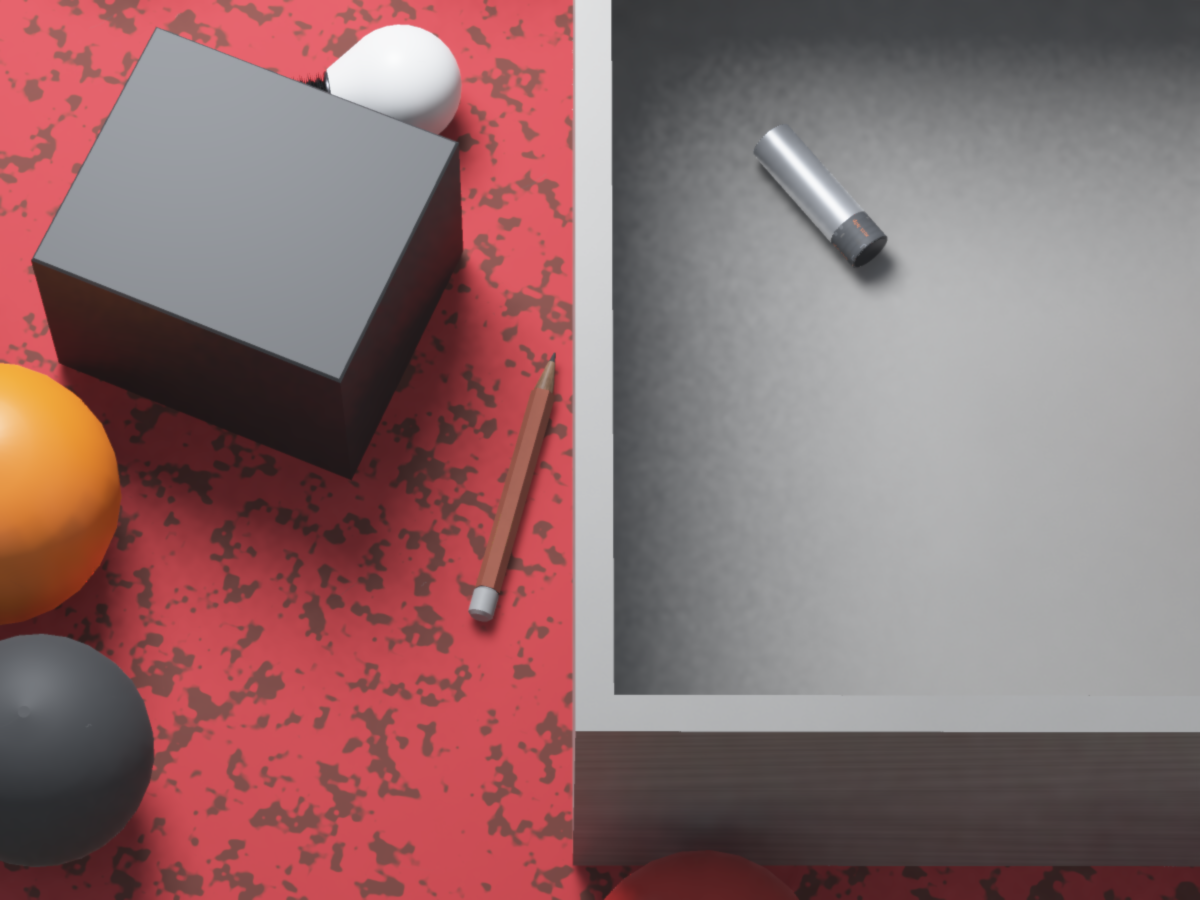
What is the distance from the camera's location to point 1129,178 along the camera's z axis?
4.124 ft

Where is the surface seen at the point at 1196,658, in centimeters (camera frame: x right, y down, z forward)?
(17.9, 6.3, 119.4)

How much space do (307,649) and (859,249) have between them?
8.31 inches

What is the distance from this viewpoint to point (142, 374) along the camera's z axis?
120.8cm

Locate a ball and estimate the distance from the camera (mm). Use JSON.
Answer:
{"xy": [67, 750], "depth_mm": 1115}

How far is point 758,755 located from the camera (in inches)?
42.42

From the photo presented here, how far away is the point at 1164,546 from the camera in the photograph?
1.208 meters

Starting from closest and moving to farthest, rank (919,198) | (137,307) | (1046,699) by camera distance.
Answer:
(1046,699) < (137,307) < (919,198)

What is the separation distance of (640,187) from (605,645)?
0.754 ft

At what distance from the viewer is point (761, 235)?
124.7cm

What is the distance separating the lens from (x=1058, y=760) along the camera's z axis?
3.550 feet

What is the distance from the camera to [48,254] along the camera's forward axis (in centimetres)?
116.3

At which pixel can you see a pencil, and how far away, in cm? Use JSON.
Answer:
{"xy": [514, 496], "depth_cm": 120.7}

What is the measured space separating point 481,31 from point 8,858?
0.318 m

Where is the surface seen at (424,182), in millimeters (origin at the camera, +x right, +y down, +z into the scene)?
(-52, -79, 1173)

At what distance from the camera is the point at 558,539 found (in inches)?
47.61

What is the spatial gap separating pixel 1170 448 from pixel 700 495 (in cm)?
14.5

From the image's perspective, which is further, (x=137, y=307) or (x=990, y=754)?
(x=137, y=307)

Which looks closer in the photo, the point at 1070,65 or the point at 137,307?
the point at 137,307
